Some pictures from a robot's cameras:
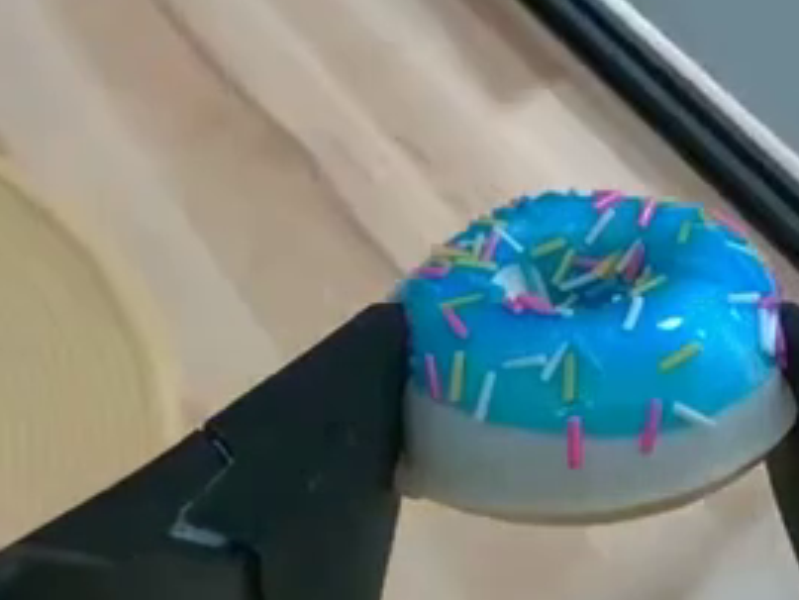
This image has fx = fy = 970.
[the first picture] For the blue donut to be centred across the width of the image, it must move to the left.
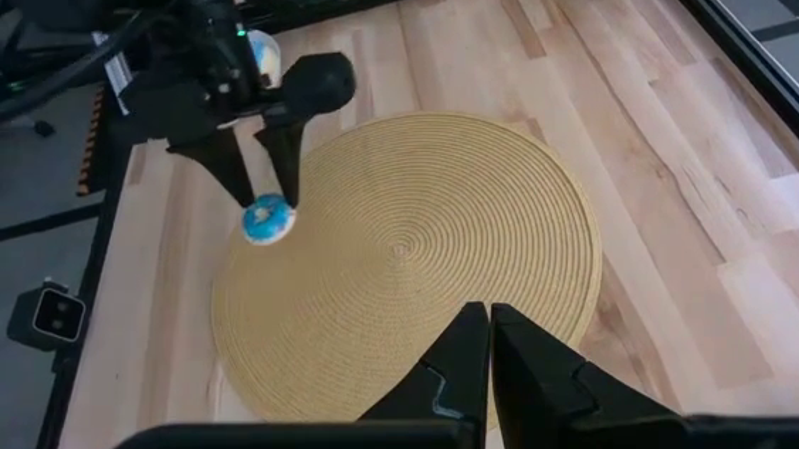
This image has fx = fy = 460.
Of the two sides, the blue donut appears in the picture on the left.
